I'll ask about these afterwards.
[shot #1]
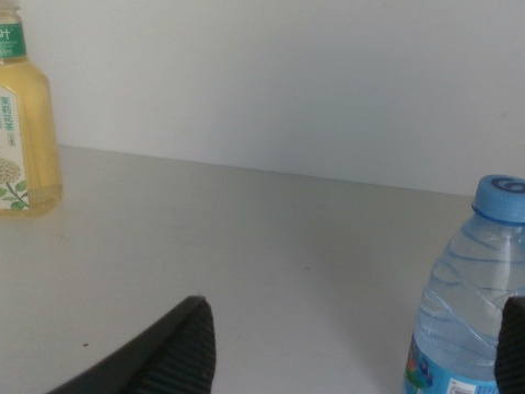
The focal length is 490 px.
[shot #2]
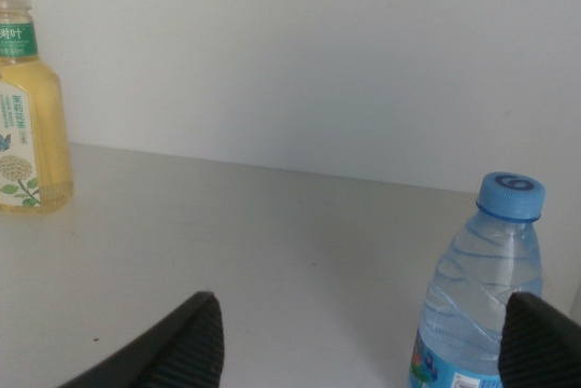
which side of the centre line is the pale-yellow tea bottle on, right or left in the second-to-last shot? left
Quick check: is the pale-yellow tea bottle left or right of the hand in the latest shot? left
